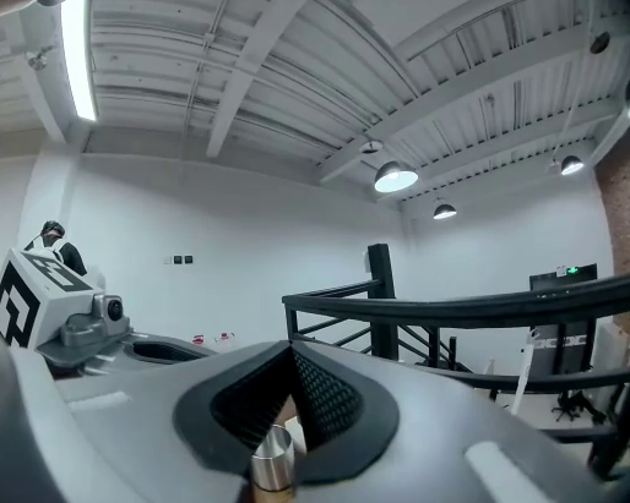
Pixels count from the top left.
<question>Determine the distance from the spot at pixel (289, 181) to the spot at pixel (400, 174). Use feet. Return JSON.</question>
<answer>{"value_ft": 5.3}</answer>
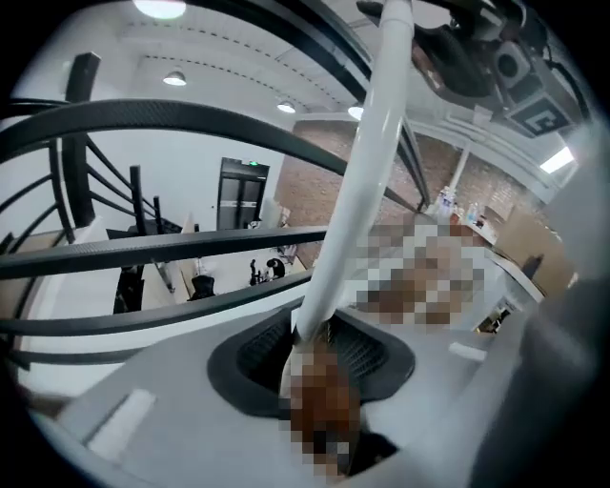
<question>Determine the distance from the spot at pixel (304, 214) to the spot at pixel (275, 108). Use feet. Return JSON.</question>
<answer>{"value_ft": 13.1}</answer>
